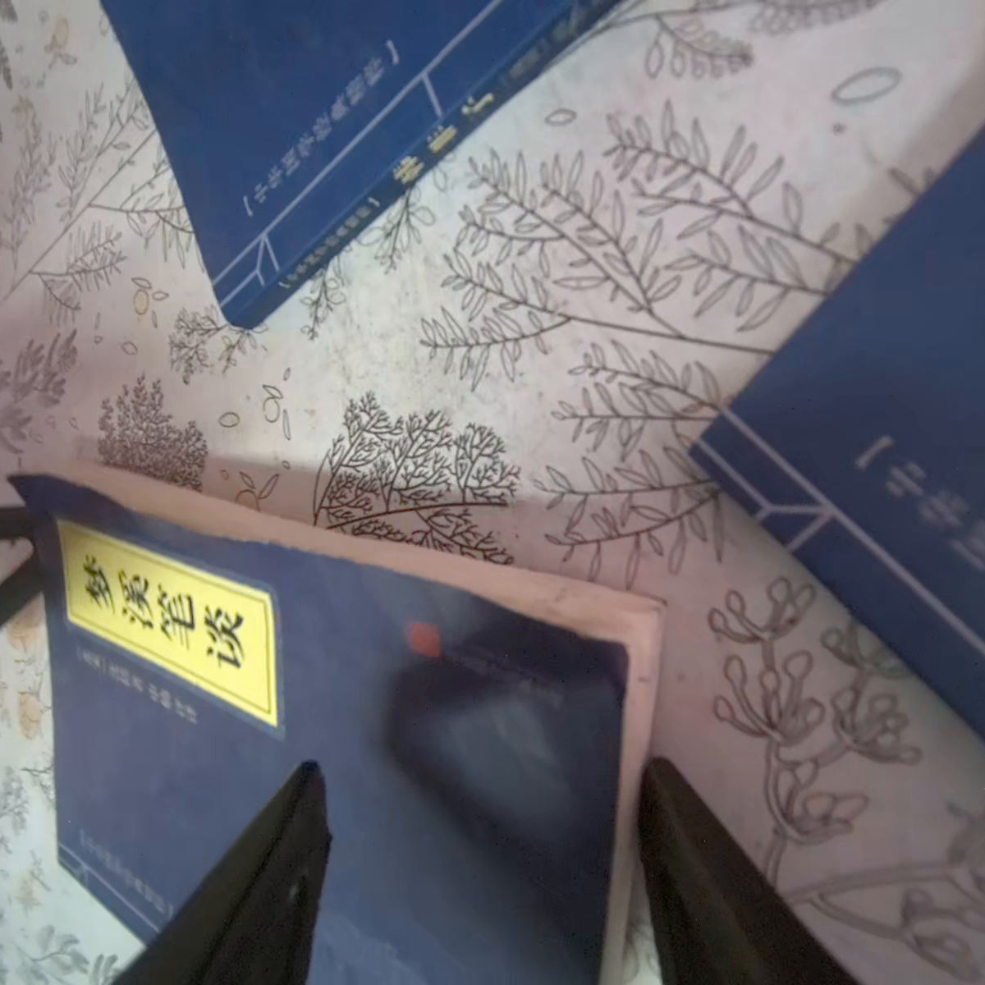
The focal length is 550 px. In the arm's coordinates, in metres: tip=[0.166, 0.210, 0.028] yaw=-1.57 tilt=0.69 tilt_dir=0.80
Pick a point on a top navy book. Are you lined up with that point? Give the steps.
Top navy book: at (308, 100)
Going straight down, the gripper lands at: (477, 796)
Offset right in the picture ≈ -0.045 m
Offset up in the picture ≈ 0.127 m
Picture right, in the arm's axes = (cos(yaw), sin(yaw)) = (cos(-1.57), sin(-1.57)) = (0.001, -1.000)
Picture up, in the arm's axes = (-sin(yaw), cos(yaw)) = (1.000, 0.001)
Move = offset right × picture right + offset up × picture up = -0.045 × (0.001, -1.000) + 0.127 × (1.000, 0.001) = (0.127, 0.045) m
New position = tip + move = (0.166, 0.210) + (0.127, 0.045) = (0.293, 0.255) m
Distance to move = √(0.127² + 0.045²) = 0.135 m
Lined up (within 0.02 m)? 0.135 ≥ 0.02, so no
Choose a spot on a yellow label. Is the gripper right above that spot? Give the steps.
Yellow label: at (193, 620)
Going straight down, the gripper lands at: (477, 796)
Offset right in the picture ≈ -0.081 m
Offset up in the picture ≈ 0.018 m
Picture right, in the arm's axes = (cos(yaw), sin(yaw)) = (cos(-1.57), sin(-1.57)) = (0.001, -1.000)
Picture up, in the arm's axes = (-sin(yaw), cos(yaw)) = (1.000, 0.001)
Move = offset right × picture right + offset up × picture up = -0.081 × (0.001, -1.000) + 0.018 × (1.000, 0.001) = (0.018, 0.081) m
New position = tip + move = (0.166, 0.210) + (0.018, 0.081) = (0.184, 0.291) m
Distance to move = √(0.018² + 0.081²) = 0.083 m
Lined up (within 0.02 m)? 0.083 ≥ 0.02, so no
